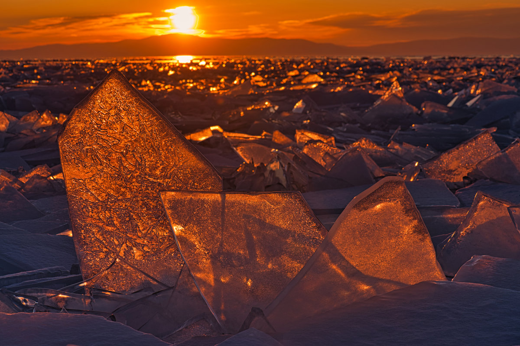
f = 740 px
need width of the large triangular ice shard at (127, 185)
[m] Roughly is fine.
0.42 m
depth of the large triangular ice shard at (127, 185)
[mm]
2003 mm
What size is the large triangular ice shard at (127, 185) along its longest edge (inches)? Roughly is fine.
24 in
